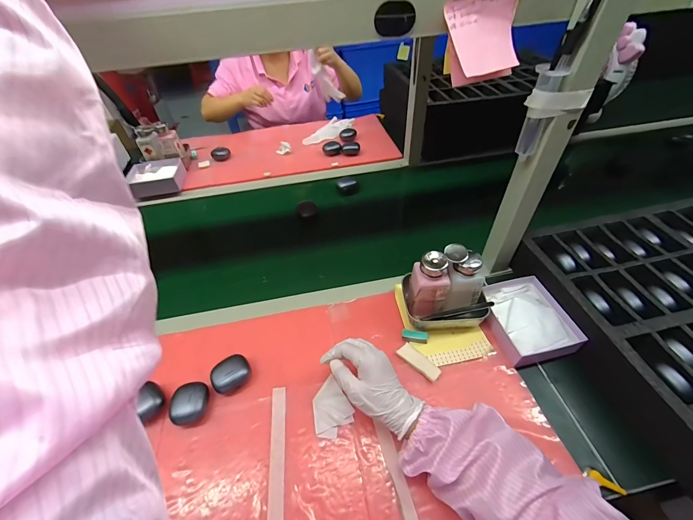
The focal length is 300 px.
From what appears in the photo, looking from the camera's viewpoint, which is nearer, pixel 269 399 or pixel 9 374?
pixel 9 374

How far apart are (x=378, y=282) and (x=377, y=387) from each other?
0.821 ft

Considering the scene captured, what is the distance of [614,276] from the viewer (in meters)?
0.498

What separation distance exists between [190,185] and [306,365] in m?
0.661

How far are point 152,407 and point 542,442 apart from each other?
0.544 m

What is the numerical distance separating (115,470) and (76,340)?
0.054 m

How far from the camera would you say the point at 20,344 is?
0.110 m

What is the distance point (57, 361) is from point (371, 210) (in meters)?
0.775

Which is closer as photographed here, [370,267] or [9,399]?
[9,399]

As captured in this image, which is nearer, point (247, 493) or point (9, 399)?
point (9, 399)

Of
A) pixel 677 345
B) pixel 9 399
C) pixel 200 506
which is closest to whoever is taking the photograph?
pixel 9 399

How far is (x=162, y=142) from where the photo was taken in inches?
35.47

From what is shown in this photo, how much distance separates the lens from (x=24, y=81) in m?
0.141

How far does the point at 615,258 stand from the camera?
1.731 feet

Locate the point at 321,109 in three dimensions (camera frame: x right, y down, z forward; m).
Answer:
(-0.108, -0.659, 1.327)

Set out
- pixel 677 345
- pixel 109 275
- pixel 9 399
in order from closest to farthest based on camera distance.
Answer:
pixel 9 399
pixel 109 275
pixel 677 345

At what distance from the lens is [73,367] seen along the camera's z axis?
0.120 metres

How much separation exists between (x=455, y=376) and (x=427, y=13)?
0.466m

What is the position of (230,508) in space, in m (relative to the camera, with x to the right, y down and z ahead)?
(-0.143, 0.305, 0.373)

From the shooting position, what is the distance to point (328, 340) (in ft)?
1.717

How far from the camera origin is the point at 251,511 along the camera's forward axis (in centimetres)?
37.0

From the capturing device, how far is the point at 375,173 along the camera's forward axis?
0.837m

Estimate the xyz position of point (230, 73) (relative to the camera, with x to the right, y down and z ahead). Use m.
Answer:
(-0.451, -0.729, 1.185)
